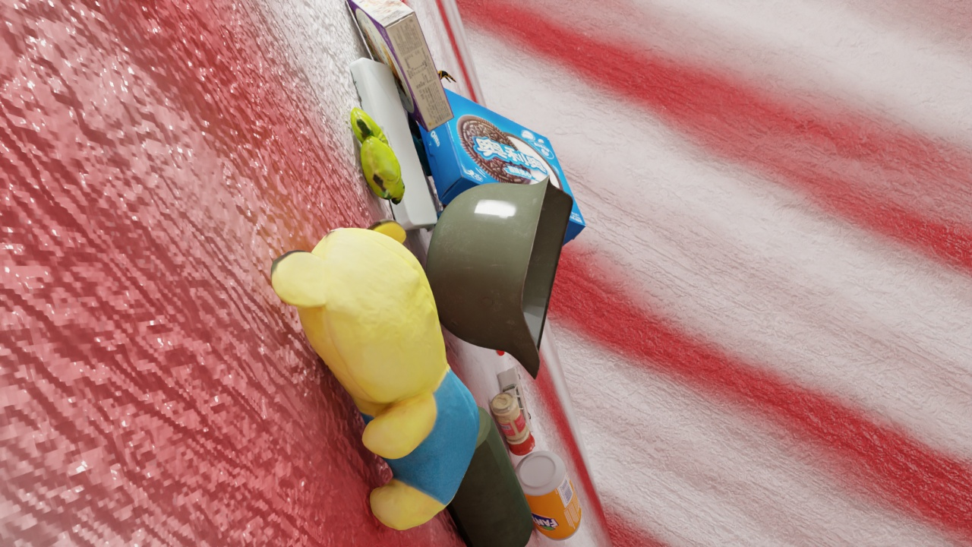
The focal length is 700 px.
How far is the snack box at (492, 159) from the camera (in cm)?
100.7
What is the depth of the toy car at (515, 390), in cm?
114.2
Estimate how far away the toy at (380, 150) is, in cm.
70.4
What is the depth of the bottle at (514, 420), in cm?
104.6
